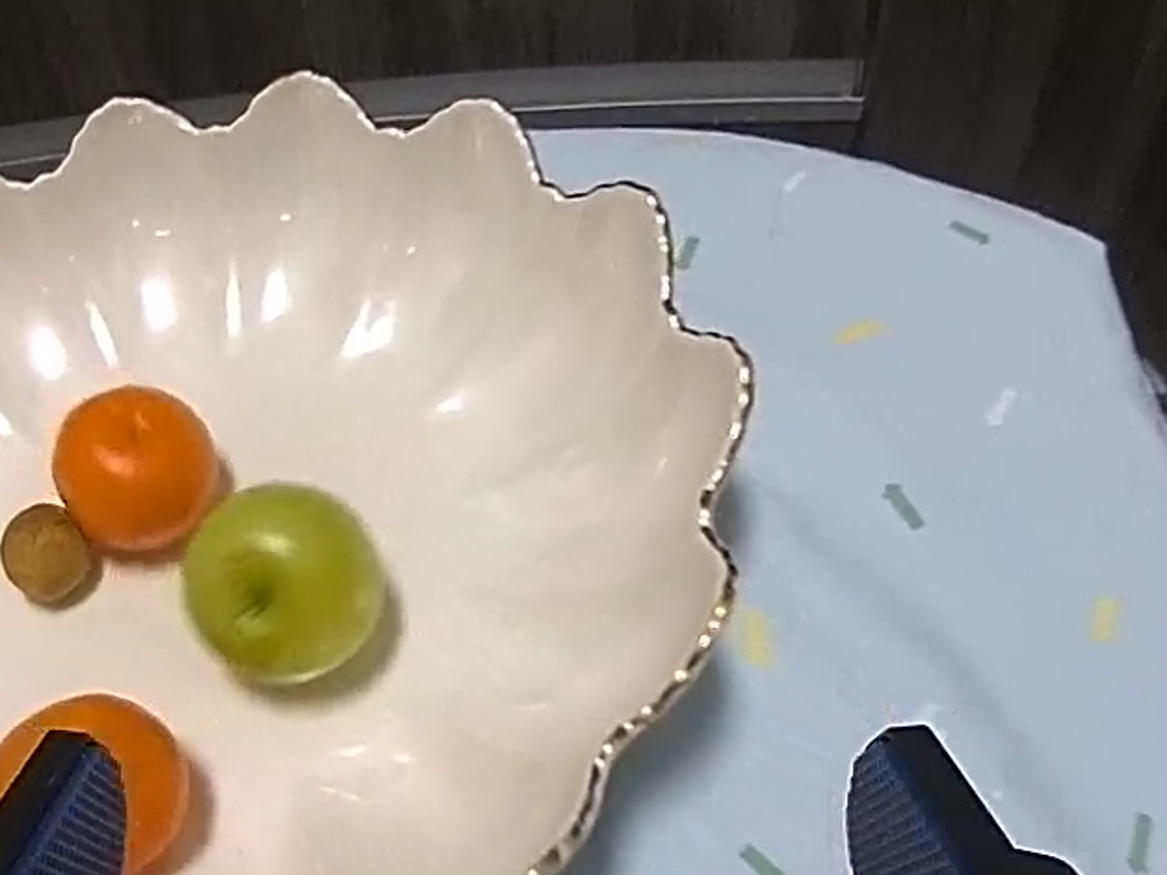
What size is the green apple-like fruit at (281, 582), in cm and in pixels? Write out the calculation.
Actual span ~ 4.7 cm
Endpoints: (236, 492), (327, 673)
Apparent span = sqrt((327 - 236)**2 + (673 - 492)**2) = 203 px
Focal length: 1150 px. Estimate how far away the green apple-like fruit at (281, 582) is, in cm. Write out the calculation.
Distance from the camera = focal length * actual span / apparent span = 1150 * 4.7 / 203 = 26.6 cm
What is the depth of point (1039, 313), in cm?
33.5
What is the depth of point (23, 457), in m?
0.34
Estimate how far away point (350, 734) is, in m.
0.28
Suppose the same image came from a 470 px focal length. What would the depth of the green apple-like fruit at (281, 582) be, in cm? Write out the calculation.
Distance from the camera = focal length * actual span / apparent span = 470 * 4.7 / 203 = 10.9 cm
